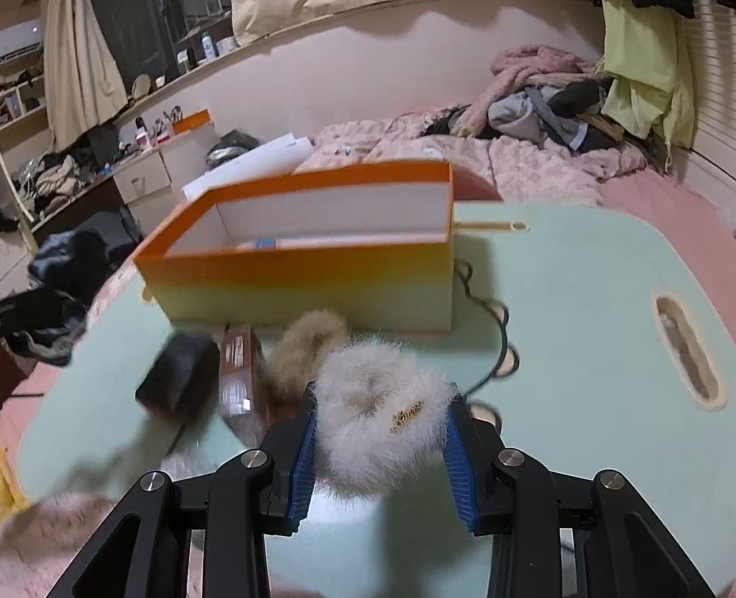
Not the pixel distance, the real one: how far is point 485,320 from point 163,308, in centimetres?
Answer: 24.3 centimetres
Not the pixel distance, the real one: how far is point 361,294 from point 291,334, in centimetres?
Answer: 4.4 centimetres
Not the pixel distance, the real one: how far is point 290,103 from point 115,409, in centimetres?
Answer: 143.0 centimetres
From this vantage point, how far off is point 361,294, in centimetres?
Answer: 19.2 centimetres
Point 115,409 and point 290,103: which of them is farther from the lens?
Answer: point 290,103
